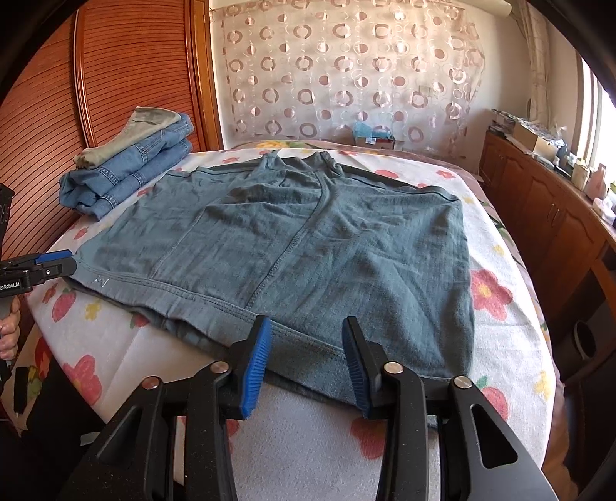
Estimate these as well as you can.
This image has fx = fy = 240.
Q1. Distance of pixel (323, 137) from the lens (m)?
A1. It's about 1.869 m away.

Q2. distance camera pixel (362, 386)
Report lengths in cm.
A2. 7.5 cm.

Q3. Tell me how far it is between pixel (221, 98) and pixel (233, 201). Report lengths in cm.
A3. approx 224.5 cm

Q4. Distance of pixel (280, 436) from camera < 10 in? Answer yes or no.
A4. yes

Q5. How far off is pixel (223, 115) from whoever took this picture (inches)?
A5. About 75.9 in from the camera.

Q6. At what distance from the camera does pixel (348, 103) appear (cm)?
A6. Around 162.3 cm.

